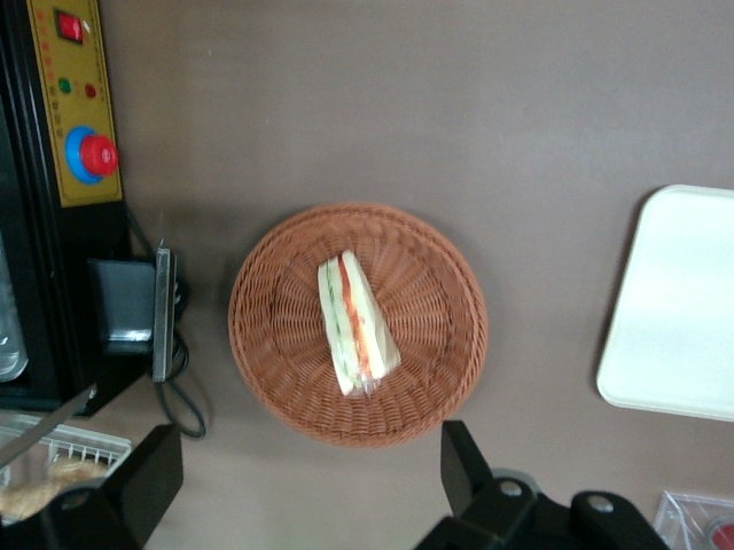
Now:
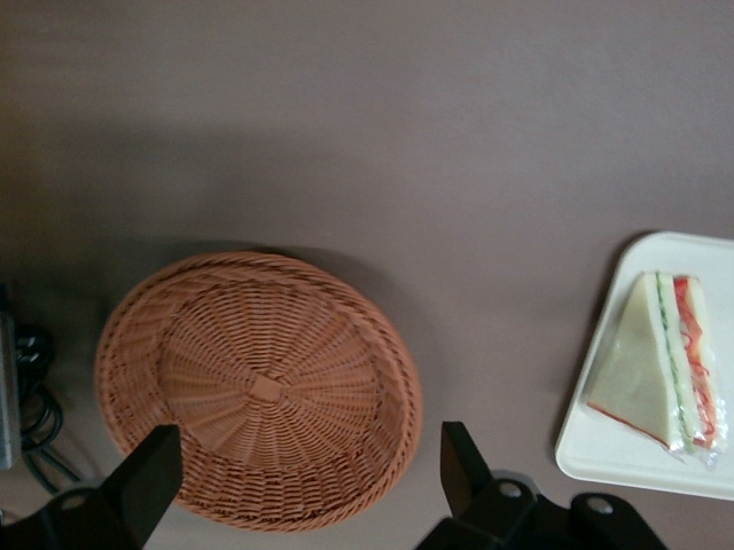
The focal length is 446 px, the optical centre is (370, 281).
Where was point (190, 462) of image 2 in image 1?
[292, 392]
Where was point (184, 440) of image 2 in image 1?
[287, 372]
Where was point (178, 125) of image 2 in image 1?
[299, 116]
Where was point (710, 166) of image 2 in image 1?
[709, 133]
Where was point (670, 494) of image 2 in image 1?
[699, 422]
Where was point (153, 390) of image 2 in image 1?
[266, 327]
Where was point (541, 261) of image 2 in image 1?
[578, 215]
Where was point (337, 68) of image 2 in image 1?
[420, 69]
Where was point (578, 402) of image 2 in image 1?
[614, 336]
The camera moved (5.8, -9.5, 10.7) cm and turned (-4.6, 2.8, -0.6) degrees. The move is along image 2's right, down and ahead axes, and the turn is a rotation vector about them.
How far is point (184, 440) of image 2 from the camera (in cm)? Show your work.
Same point in image 1: (287, 372)
Lens distortion: small
Corrected for the turn = (287, 372) rotated by (4.6, -2.8, 0.6) degrees = (265, 335)
Disparity in y = 335 - 440 = -105 px
Pixels from centre = 335 - 281 = 54 px
Depth = (focal length * move down - pixels from centre * move ahead) / disparity = (446 * (-9.5) - 54 * 10.7) / (-105) = (-4237 - 577.8) / (-105) = -4814.8 / (-105) = 45.9 cm
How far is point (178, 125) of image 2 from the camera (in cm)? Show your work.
Same point in image 1: (299, 116)
Lens distortion: small
Corrected for the turn = (299, 116) rotated by (4.6, -2.8, 0.6) degrees = (276, 71)
Disparity in x = 276 - 178 = 98 px
Pixels from centre = 276 - 370 = -94 px
Depth = (focal length * move right - pixels from centre * move ahead) / disparity = (446 * 5.8 - (-94) * 10.7) / 98 = (2586.8 - (-1005.8)) / 98 = 3592.6 / 98 = 36.7 cm
